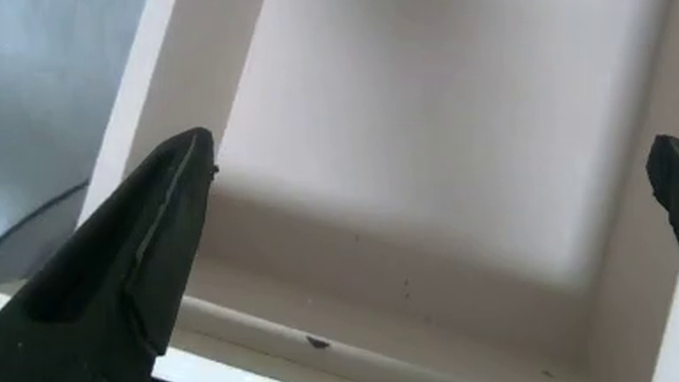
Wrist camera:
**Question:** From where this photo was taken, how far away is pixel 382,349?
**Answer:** roughly 13.1 in

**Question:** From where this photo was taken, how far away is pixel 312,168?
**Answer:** roughly 18.3 in

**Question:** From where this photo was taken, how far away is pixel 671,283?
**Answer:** roughly 11.8 in

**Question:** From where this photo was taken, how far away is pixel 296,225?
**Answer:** roughly 18.4 in

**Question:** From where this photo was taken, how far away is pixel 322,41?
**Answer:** roughly 18.3 in

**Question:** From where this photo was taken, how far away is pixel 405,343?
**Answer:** roughly 14.2 in

